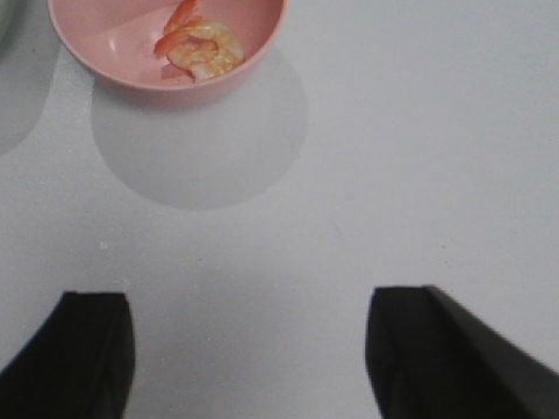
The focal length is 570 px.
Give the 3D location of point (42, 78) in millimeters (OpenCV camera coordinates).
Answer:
(-150, -83, 351)

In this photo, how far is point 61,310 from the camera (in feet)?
0.323

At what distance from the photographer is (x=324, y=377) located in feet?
1.016

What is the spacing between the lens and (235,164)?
0.346m

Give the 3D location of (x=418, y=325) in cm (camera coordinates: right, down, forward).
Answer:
(2.5, 2.1, 10.6)

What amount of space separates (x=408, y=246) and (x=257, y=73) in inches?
5.66

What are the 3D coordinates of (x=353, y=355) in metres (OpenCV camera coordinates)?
(0.039, 0.078, 0.315)

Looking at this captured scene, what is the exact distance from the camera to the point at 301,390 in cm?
30.6

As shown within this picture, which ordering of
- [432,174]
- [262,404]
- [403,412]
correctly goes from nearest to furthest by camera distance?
[403,412] < [262,404] < [432,174]

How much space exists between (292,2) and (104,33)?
0.431ft

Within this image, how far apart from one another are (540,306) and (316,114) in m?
0.169

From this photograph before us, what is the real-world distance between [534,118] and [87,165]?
282mm

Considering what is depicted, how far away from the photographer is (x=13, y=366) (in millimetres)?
84

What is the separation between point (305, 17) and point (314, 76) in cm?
4.6

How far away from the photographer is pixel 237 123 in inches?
13.99

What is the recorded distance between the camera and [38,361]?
0.085 m

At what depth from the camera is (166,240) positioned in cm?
32.5

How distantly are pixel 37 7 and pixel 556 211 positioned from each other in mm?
352

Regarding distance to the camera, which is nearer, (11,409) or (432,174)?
(11,409)

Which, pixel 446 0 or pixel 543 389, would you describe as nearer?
pixel 543 389

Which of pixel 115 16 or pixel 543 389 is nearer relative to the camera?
pixel 543 389

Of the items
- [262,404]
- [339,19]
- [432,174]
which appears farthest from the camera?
[339,19]

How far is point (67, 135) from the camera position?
34.1 centimetres
